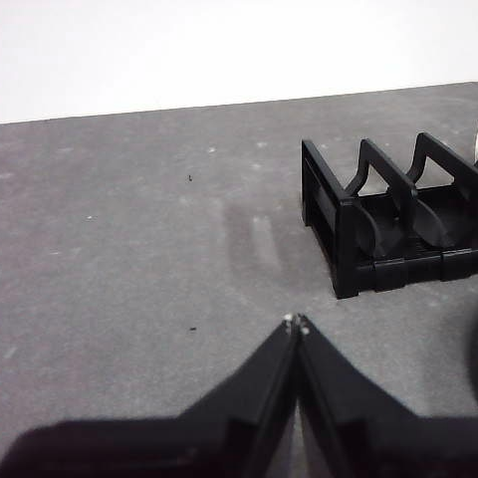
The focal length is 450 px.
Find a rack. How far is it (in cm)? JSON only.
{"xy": [395, 238], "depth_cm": 32.7}
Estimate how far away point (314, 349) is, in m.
0.11
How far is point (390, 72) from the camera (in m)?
0.81
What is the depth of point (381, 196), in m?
0.42
